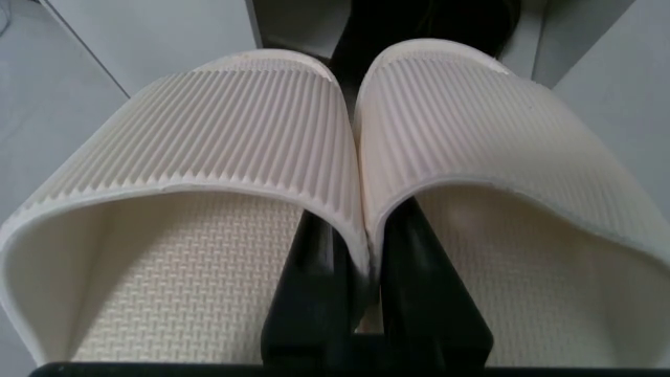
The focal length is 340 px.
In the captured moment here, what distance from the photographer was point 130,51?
416 mm

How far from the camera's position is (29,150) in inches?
29.93

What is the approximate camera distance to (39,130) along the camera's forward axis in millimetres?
777

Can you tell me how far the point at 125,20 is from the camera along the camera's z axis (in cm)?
36.6

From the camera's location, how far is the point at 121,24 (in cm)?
37.5
